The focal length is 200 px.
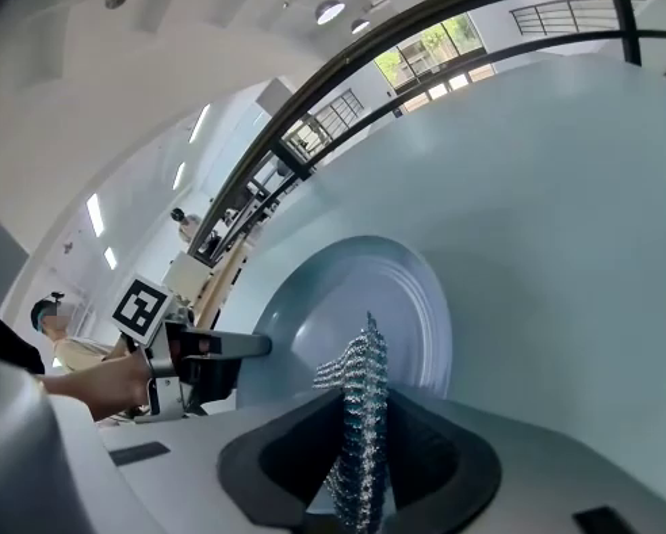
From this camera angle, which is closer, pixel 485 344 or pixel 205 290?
pixel 485 344

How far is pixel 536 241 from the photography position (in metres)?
0.111

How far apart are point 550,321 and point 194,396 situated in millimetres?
364

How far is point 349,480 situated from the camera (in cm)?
6.7

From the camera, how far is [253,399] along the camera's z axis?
0.212 m

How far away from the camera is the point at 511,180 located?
15.7 centimetres

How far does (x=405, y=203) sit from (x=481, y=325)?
19.1cm

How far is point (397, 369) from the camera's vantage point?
13.5 centimetres

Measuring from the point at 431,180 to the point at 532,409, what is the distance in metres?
0.270

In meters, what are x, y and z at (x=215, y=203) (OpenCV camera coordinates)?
(-0.721, -0.393, 1.194)

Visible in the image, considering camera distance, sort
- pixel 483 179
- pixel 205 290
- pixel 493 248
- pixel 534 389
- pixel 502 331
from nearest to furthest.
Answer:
pixel 534 389
pixel 502 331
pixel 493 248
pixel 483 179
pixel 205 290

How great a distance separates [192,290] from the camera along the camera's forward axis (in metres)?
1.299

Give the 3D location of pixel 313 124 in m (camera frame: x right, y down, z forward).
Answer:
(-0.498, -3.120, 4.119)

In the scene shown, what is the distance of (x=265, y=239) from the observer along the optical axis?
2.277 feet

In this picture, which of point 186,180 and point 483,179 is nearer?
point 483,179

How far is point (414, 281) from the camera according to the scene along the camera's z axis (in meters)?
0.157

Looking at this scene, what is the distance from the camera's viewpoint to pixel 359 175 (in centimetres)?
44.0

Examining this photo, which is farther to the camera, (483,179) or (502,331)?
(483,179)

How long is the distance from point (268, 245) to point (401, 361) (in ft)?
1.813

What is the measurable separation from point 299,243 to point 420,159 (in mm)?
282

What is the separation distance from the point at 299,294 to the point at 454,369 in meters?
0.204

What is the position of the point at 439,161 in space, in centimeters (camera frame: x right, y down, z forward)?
(15.0, -15.9, 26.3)

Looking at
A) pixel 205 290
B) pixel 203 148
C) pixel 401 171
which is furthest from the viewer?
pixel 203 148
